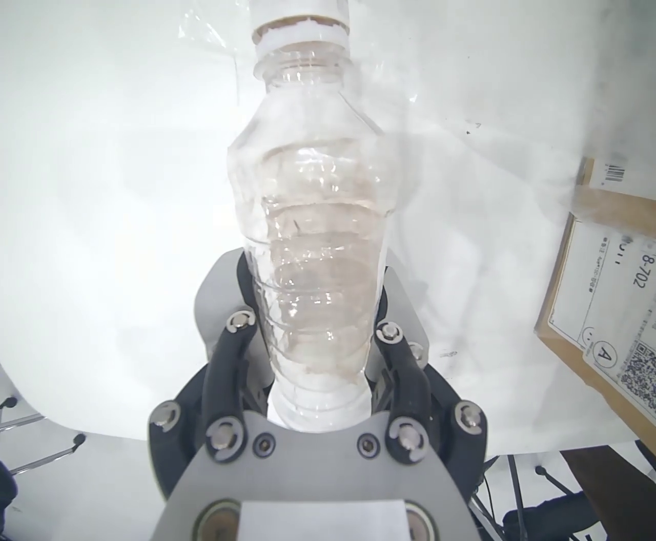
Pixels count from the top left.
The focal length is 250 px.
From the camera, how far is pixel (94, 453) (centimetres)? 132.9 centimeters.
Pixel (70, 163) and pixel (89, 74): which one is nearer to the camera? Pixel (89, 74).
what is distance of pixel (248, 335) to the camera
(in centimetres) 8.3 centimeters.
